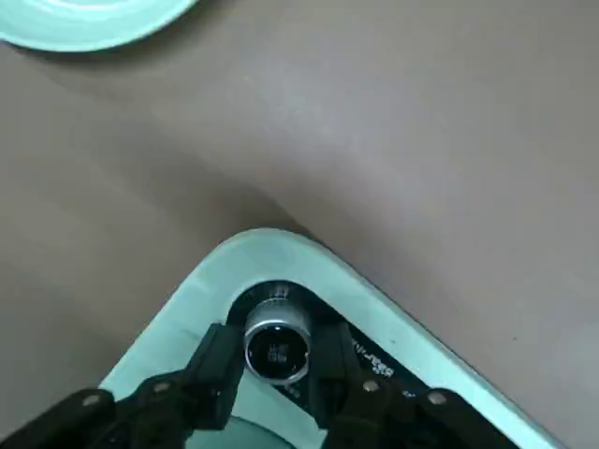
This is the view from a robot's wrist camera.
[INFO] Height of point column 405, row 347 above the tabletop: 5.5cm
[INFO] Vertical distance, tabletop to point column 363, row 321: 5.5cm
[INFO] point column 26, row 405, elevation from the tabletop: 0.0cm
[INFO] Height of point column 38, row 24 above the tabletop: 1.5cm
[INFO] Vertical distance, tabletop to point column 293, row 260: 5.6cm
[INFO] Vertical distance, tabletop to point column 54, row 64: 0.0cm
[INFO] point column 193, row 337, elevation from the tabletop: 5.5cm
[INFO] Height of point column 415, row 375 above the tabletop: 5.5cm
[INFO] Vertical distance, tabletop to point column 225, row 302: 5.6cm
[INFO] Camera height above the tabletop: 21.8cm
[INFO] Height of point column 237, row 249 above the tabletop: 5.6cm
